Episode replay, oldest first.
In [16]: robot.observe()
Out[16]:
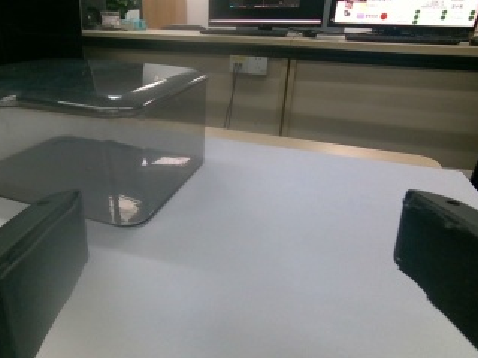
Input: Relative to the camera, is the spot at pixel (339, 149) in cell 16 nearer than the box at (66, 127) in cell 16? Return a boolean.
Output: False
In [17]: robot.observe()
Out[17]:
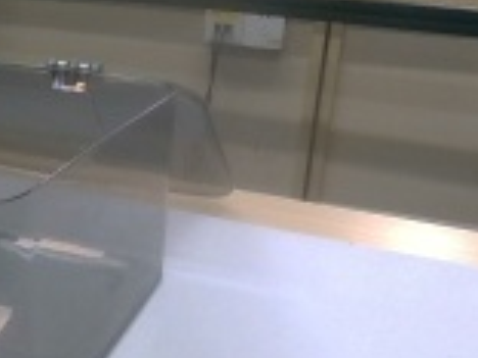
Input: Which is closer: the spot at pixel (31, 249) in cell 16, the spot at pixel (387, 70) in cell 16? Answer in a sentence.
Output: Of the spot at pixel (31, 249) in cell 16 and the spot at pixel (387, 70) in cell 16, nearest the camera position is the spot at pixel (31, 249) in cell 16.
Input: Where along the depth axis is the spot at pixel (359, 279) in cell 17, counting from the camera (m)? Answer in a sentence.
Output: The spot at pixel (359, 279) in cell 17 has a depth from the camera of 0.358 m.
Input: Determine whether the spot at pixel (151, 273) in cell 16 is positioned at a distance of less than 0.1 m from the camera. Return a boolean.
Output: False
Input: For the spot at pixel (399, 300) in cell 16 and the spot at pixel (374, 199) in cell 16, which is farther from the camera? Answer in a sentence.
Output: Looking at the spot at pixel (399, 300) in cell 16 and the spot at pixel (374, 199) in cell 16, the one further back is the spot at pixel (374, 199) in cell 16.
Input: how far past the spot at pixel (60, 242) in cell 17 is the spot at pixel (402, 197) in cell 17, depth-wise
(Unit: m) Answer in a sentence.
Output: The distance from the camera to the spot at pixel (402, 197) in cell 17 minus the distance to the spot at pixel (60, 242) in cell 17 comes out to 1.358 m.
